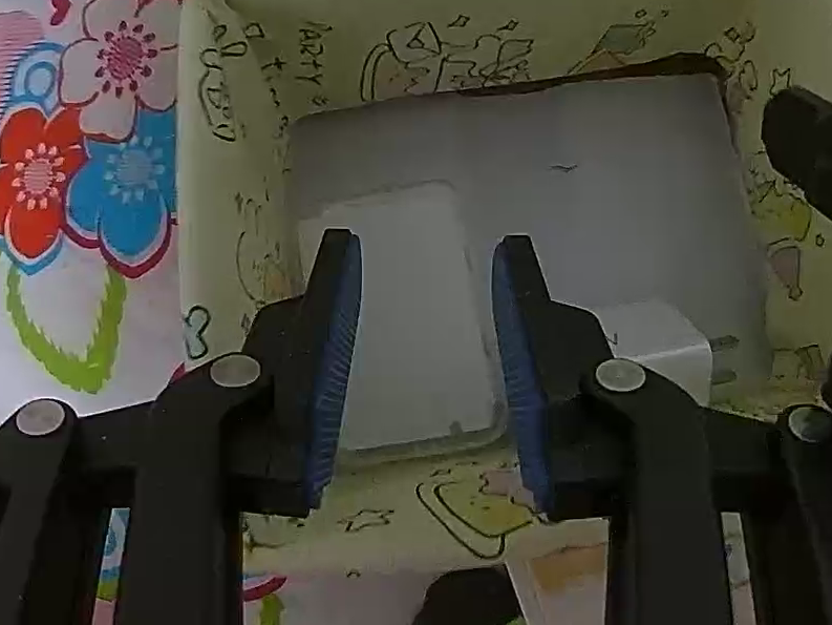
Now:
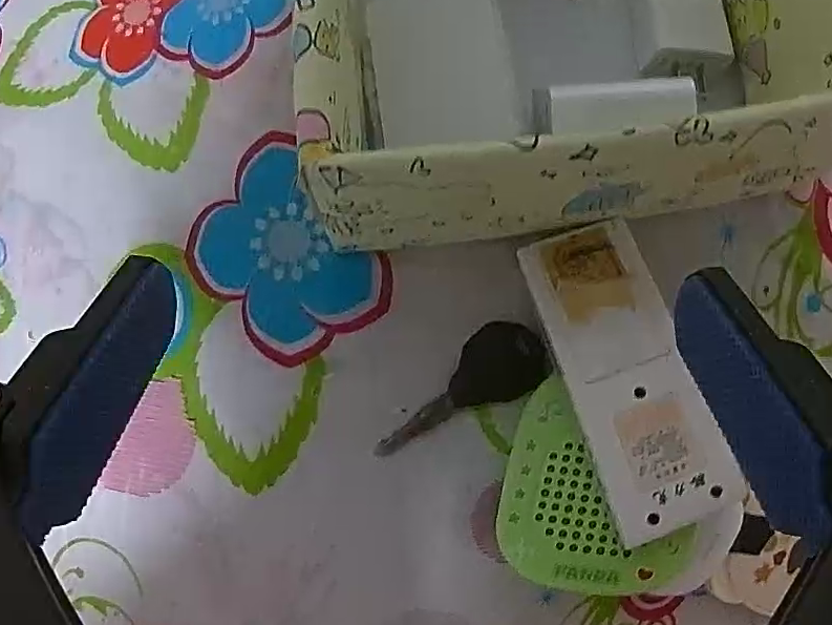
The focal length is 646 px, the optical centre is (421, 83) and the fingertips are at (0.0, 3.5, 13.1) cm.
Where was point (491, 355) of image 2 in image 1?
[457, 599]
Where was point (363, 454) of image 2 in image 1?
out of view
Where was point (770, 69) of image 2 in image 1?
[802, 287]
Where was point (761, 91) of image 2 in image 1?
[786, 309]
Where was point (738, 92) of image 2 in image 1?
[757, 292]
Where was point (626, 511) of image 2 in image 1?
out of view
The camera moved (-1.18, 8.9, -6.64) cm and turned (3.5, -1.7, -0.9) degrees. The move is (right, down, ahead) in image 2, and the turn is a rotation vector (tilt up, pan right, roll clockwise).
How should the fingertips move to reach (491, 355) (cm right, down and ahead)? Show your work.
Same point in image 1: (457, 599)
Lens distortion: too large to triangulate
Depth by eye ~ 22.9 cm
Right of the camera ~ 2.7 cm
Down from the camera ~ 10.3 cm
Offset = (right, down, depth) - fingertips = (2.7, 10.3, 22.9) - (0.0, 3.5, 13.1) = (2.7, 6.8, 9.8) cm
Would closing now pinch that exact spot? no
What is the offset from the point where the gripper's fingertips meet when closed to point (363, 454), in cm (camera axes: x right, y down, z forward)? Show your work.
Same point in image 1: out of view, so can't triangulate
Depth by eye ~ 21.4 cm
Right of the camera ~ -2.2 cm
Down from the camera ~ 14.0 cm
Offset = (right, down, depth) - fingertips = (-2.2, 14.0, 21.4) - (0.0, 3.5, 13.1) = (-2.2, 10.5, 8.3) cm
Would closing now pinch that exact spot? no
